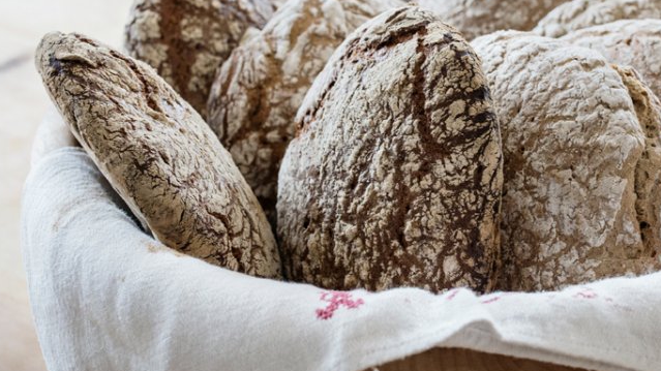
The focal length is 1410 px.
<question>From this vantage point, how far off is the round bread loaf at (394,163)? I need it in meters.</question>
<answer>about 0.688 m</answer>
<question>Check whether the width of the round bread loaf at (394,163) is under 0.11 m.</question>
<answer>no</answer>
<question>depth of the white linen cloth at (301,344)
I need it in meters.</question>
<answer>about 0.610 m</answer>
